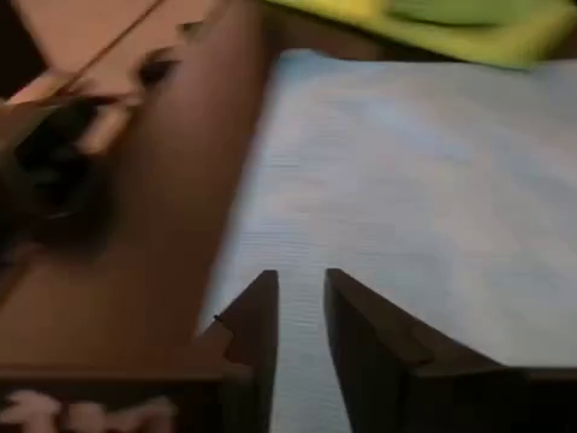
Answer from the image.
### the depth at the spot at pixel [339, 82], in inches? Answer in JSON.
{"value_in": 9.7}

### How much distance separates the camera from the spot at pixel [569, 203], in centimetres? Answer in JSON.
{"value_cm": 16.4}

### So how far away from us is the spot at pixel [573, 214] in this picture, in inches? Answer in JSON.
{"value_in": 6.3}

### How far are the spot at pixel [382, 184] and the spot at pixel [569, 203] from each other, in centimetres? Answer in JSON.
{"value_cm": 7.3}

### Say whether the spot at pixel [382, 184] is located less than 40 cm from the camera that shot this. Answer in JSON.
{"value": true}

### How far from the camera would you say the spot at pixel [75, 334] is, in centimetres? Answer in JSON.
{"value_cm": 14.7}

